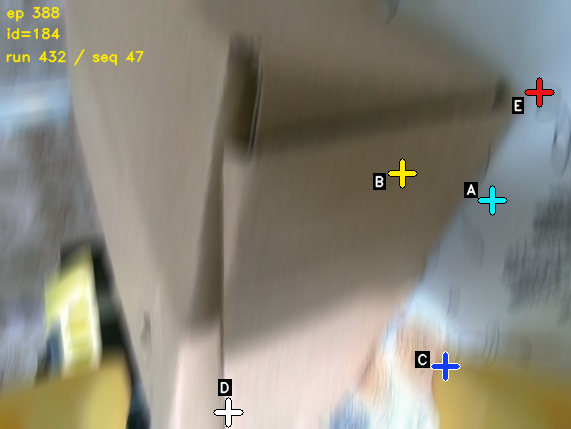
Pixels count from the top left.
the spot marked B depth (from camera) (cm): 6
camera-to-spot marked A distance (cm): 8
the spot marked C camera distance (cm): 9
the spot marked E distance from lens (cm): 7
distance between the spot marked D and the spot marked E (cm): 10
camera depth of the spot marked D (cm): 11
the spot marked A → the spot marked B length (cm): 3
